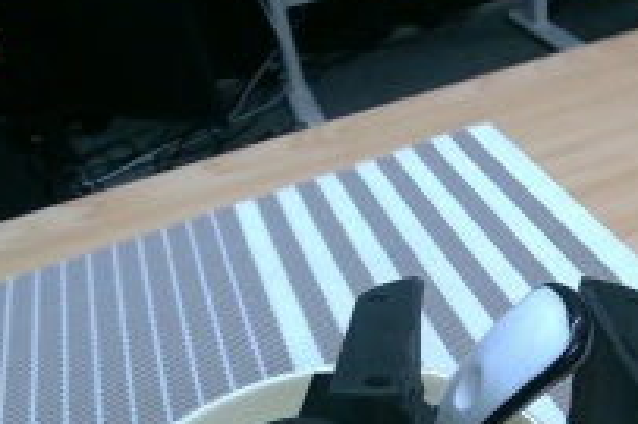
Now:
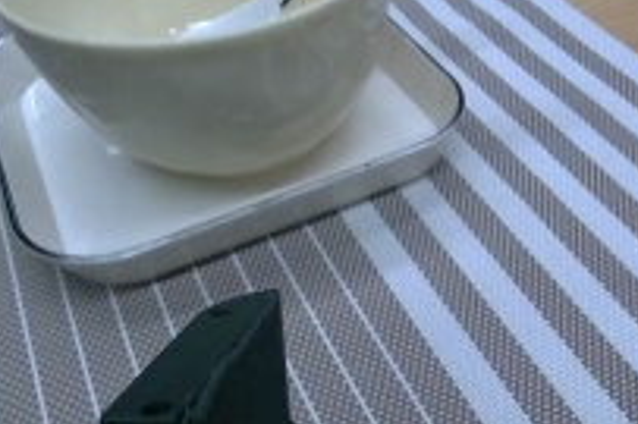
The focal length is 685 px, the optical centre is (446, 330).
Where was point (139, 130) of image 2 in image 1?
out of view
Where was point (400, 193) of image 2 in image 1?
out of view
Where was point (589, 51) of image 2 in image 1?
out of view
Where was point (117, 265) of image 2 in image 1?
out of view
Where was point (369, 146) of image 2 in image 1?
out of view
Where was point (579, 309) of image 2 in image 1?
out of view
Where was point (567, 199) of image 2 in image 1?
out of view
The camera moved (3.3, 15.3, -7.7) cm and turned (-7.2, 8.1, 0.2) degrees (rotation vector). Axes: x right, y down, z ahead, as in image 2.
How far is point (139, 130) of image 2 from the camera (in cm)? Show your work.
Same point in image 1: out of view, so can't triangulate
Estimated depth ≈ 19.7 cm
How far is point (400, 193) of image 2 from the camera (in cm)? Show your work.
Same point in image 1: out of view, so can't triangulate
Estimated depth ≈ 23.5 cm
